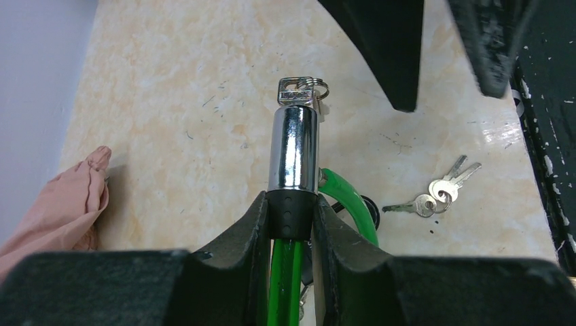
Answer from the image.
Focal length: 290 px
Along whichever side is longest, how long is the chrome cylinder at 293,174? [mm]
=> 37
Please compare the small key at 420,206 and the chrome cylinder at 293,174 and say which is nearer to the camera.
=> chrome cylinder
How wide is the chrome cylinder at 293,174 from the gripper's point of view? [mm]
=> 20
